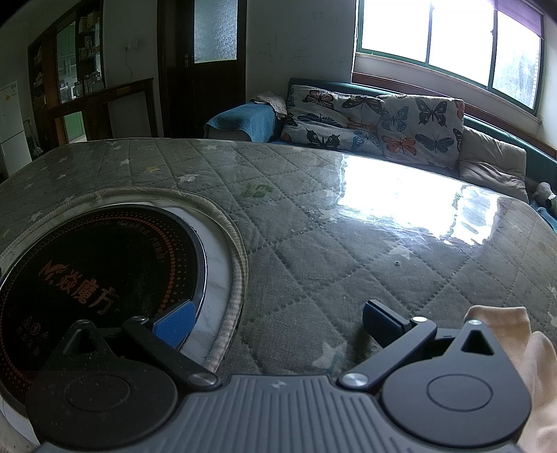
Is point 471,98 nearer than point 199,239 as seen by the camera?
No

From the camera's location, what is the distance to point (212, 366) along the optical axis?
0.124m

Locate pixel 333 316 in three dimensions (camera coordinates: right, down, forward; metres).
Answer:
(0.033, 0.045, 0.152)

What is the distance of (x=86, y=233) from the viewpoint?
213 mm

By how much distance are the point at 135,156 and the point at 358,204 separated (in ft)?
1.163

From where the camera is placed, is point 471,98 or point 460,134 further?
point 471,98

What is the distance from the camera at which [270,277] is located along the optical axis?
17.5 cm

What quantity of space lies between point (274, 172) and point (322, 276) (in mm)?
172

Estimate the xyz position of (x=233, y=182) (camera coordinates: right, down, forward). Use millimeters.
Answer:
(-52, -67, 284)

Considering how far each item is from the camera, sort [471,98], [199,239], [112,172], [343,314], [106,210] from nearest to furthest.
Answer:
[343,314] → [199,239] → [106,210] → [112,172] → [471,98]

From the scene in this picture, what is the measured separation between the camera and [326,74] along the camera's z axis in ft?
4.924

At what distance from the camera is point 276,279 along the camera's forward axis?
175mm

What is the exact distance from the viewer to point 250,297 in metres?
0.162

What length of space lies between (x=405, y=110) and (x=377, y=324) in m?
1.593

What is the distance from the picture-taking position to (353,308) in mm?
156

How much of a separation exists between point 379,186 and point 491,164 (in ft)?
5.165

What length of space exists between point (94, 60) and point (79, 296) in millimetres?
3582

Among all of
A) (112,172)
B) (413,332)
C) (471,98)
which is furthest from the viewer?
(471,98)

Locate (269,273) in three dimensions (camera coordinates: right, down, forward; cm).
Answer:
(-0.7, 2.1, 17.9)

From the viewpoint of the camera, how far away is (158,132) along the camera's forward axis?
2105 millimetres

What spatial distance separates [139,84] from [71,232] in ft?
7.356

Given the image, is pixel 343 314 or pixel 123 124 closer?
pixel 343 314

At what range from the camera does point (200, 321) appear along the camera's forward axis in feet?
0.490
